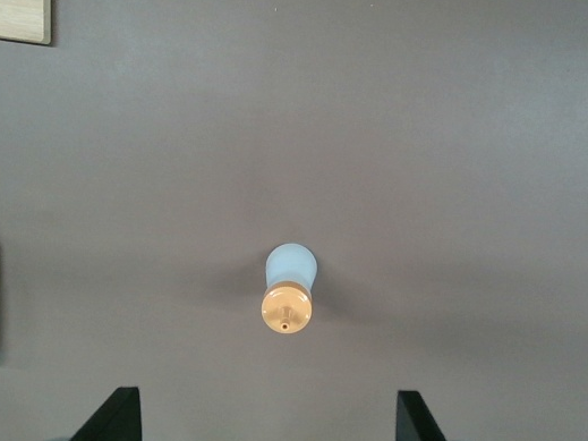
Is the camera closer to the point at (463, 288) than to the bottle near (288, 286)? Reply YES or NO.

NO

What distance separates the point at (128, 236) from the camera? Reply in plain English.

Roughly 61.1 centimeters from the viewpoint.

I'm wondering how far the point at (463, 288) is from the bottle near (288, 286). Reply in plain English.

~29.0 centimeters

